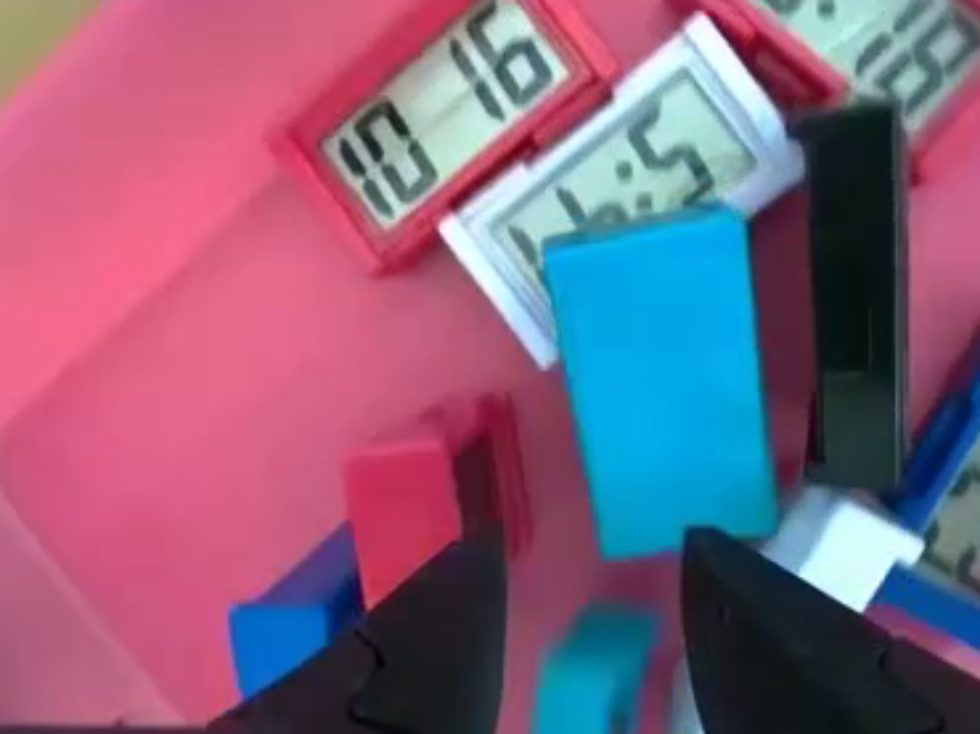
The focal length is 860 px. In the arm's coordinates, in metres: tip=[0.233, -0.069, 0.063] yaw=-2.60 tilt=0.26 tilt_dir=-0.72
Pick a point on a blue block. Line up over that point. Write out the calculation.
Blue block: pixel (663, 377)
Going straight down, the gripper lands at: (588, 487)
Gap right in the picture ≈ 0.012 m
Gap up in the picture ≈ 0.021 m
Picture right, in the arm's axes = (cos(yaw), sin(yaw)) = (cos(-2.60), sin(-2.60)) = (-0.857, -0.516)
Picture up, in the arm's axes = (-sin(yaw), cos(yaw)) = (0.516, -0.857)
Move = gap right × picture right + gap up × picture up = 0.012 × (-0.857, -0.516) + 0.021 × (0.516, -0.857) = (0.001, -0.024) m
Goal = tip + move = (0.233, -0.069) + (0.001, -0.024) = (0.234, -0.093) m
Distance to move = √(0.001² + (-0.024)²) = 0.024 m
Lined up already (within 0.02 m)? 0.024 ≥ 0.02, so no
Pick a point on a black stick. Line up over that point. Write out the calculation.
Black stick: pixel (854, 284)
Going straight down, the gripper lands at: (588, 487)
Gap right in the picture ≈ 0.042 m
Gap up in the picture ≈ 0.037 m
Picture right, in the arm's axes = (cos(yaw), sin(yaw)) = (cos(-2.60), sin(-2.60)) = (-0.857, -0.516)
Picture up, in the arm's axes = (-sin(yaw), cos(yaw)) = (0.516, -0.857)
Move = gap right × picture right + gap up × picture up = 0.042 × (-0.857, -0.516) + 0.037 × (0.516, -0.857) = (-0.017, -0.053) m
Goal = tip + move = (0.233, -0.069) + (-0.017, -0.053) = (0.216, -0.122) m
Distance to move = √((-0.017)² + (-0.053)²) = 0.056 m
Lined up already (within 0.02 m)? 0.056 ≥ 0.02, so no
